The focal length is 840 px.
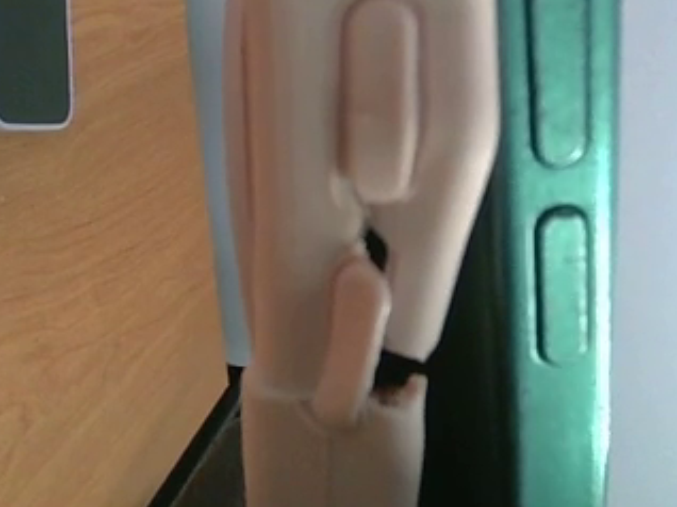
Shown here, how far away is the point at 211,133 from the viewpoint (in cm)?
71.0

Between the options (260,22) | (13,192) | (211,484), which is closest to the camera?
(260,22)

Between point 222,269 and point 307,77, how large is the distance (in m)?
0.700

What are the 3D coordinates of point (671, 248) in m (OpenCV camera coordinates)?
(0.268, -0.006, 0.685)

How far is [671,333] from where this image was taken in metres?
0.711

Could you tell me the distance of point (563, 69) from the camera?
0.053 m

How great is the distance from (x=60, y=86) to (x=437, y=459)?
42.2cm

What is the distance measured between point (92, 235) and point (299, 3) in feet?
1.594

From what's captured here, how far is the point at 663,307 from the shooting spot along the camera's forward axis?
27.75 inches

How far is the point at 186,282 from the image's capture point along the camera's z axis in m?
0.654

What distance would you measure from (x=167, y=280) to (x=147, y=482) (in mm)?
141

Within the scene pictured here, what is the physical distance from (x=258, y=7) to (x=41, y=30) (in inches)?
16.48

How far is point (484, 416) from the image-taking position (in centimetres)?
6.4

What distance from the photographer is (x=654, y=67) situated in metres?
0.638

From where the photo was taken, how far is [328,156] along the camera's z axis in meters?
0.048

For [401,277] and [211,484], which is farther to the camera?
[211,484]

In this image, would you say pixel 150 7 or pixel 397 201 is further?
pixel 150 7

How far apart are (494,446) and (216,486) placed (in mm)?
26

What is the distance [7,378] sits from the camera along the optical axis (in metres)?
0.427

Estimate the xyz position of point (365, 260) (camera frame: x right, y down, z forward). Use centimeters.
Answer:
(0.2, 0.0, 5.0)

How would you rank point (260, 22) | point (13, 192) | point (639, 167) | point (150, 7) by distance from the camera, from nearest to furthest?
1. point (260, 22)
2. point (13, 192)
3. point (150, 7)
4. point (639, 167)

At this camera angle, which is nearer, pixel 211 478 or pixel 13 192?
pixel 211 478

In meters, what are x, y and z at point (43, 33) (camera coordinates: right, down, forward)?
(-0.156, -0.116, 0.425)
